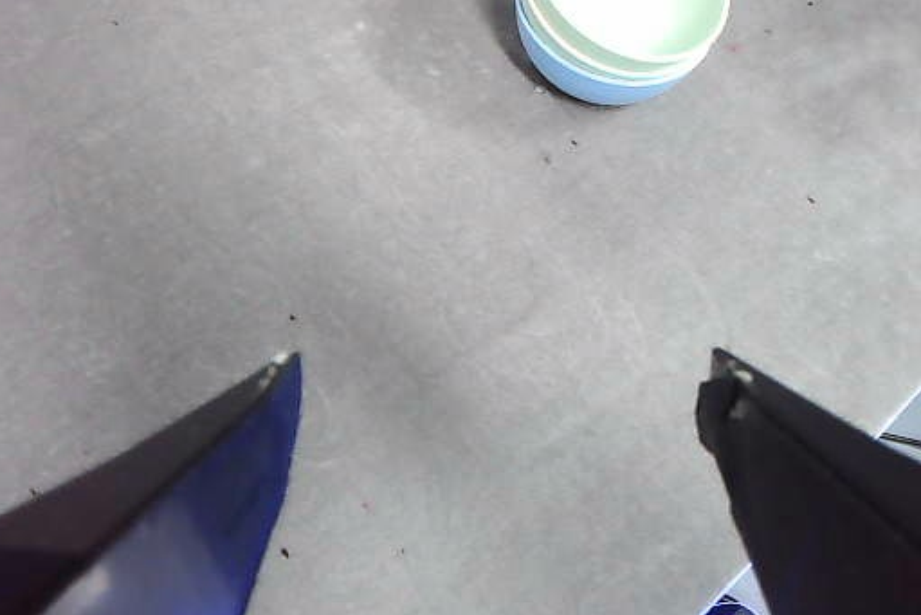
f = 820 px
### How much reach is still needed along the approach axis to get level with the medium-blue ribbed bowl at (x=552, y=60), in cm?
42.9 centimeters

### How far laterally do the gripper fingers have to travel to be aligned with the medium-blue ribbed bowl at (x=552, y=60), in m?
right 0.032 meters

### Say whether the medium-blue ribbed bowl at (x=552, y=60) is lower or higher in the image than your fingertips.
higher

